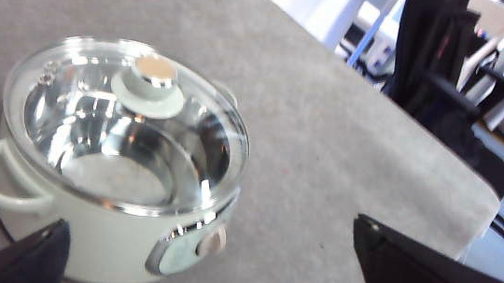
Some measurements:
If someone behind the camera can't find the lid at (121,145), should I say check to the left or right of the pot handle at (38,205)? right
To push the pot handle at (38,205) toward the lid at (121,145), which side of the pot handle at (38,205) does my hand go on, right or left, from the camera's view? left
Reading the photo row by row from the bottom, which of the pot handle at (38,205) or the lid at (121,145) would you reach first? the pot handle
Using screen coordinates where y increases downward, is the dy needed to move a cursor from the pot handle at (38,205) to the lid at (121,145) negative or positive? negative
